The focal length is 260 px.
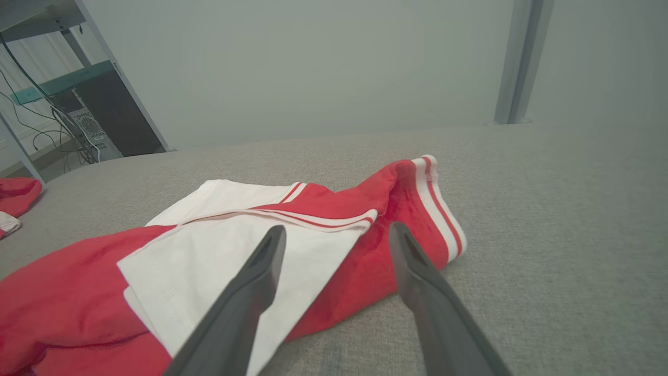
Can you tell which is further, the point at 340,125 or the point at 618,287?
the point at 340,125

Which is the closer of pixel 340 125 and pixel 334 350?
pixel 334 350

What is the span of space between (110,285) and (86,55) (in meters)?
1.49

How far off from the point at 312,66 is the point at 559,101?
1.729ft

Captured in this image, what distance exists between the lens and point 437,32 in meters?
0.48

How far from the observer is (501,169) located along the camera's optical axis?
23.5cm

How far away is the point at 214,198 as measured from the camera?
26.3cm

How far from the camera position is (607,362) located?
4.23 inches

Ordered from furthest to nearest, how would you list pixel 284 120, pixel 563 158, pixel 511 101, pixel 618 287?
pixel 284 120 → pixel 511 101 → pixel 563 158 → pixel 618 287

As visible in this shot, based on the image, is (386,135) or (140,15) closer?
(386,135)

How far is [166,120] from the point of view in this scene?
2.370 feet

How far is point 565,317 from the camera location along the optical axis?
12.6 centimetres

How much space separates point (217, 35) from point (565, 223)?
2.181 feet

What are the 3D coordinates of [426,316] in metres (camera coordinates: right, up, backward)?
(0.026, -0.035, -0.070)

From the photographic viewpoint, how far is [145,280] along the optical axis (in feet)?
0.50

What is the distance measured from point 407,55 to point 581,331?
1.717 feet

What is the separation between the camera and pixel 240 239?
163mm

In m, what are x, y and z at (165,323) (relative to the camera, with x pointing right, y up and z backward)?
(-0.090, -0.074, -0.138)

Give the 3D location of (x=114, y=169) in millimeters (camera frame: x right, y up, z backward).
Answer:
(-363, 30, -422)

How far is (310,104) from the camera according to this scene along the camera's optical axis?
0.62 meters

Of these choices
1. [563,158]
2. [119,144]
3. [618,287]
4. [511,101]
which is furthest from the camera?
[119,144]

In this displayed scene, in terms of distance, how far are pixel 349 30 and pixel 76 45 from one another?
1.30m

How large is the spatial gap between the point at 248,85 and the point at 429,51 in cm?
41.3
